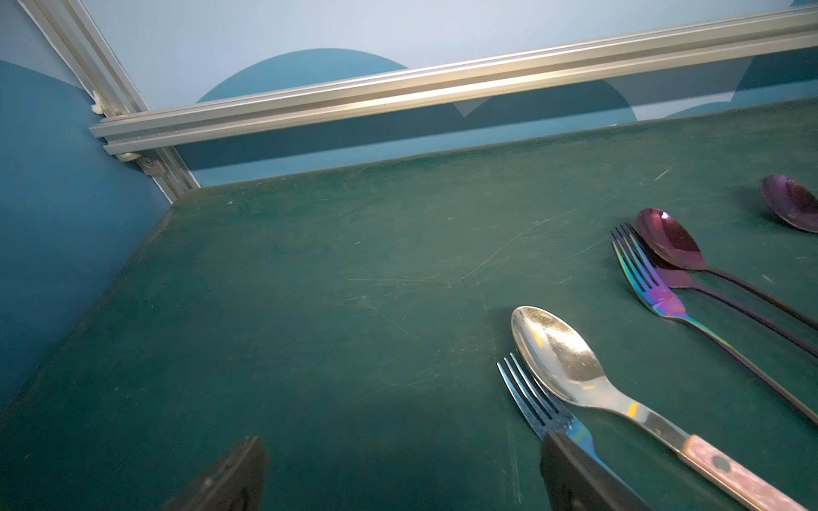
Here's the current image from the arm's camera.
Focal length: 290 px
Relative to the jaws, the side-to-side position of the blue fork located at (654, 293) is 17.6cm to the right.
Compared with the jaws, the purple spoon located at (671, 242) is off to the right.
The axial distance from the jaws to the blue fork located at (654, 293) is 11.0cm.
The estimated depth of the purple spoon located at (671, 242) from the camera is 21.8cm.
